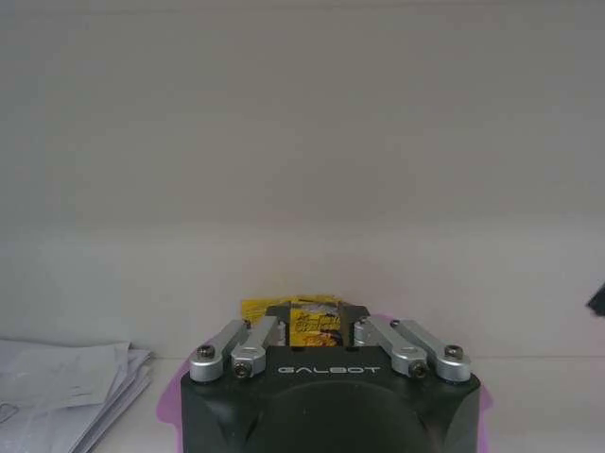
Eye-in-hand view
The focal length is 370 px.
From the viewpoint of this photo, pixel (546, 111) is 0.350 metres away.
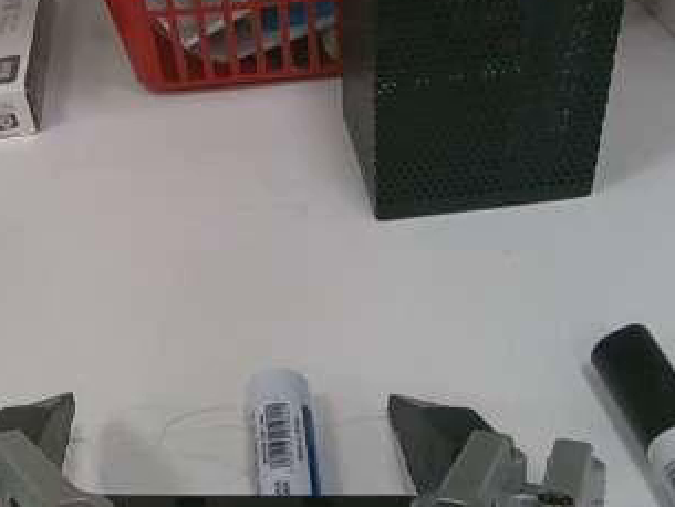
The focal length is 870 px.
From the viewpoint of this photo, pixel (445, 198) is 0.293 metres away.
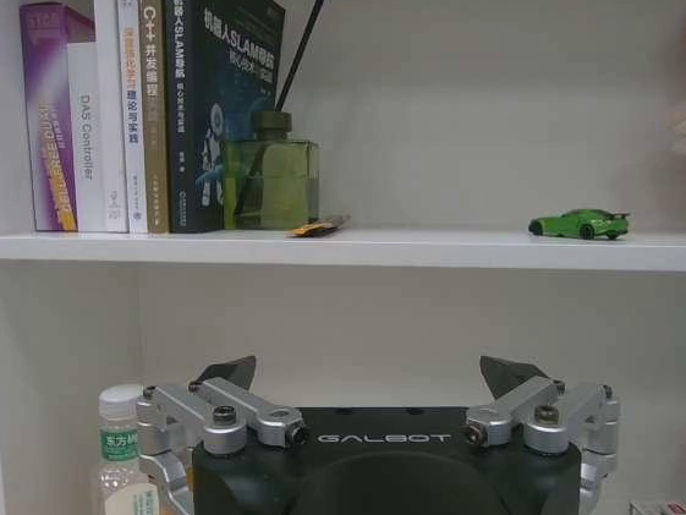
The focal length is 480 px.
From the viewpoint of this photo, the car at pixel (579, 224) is 0.391 metres away.
